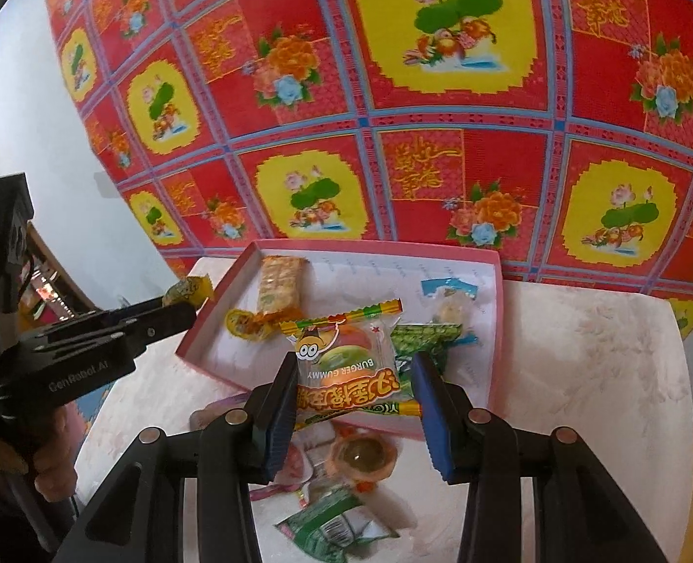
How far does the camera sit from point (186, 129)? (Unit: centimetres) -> Maybe 26.1 centimetres.
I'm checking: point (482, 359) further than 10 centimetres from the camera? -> Yes
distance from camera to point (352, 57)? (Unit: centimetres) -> Point (352, 57) sits about 17.2 centimetres away.
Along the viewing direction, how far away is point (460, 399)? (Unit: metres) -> Point (460, 399) sits about 0.083 metres away.
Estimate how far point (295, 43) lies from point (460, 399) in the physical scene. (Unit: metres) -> About 0.245 metres.
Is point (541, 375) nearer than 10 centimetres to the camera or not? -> No
